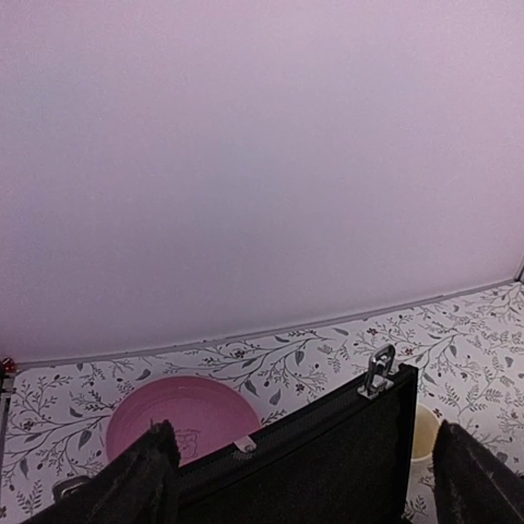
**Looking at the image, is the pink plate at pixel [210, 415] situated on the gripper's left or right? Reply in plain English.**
Hmm, left.

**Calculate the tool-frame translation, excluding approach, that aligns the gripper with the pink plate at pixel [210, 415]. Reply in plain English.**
Go 12.7 centimetres left and 29.9 centimetres down.

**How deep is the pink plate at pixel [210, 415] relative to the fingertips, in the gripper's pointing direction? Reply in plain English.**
About 25.7 centimetres, forward only.

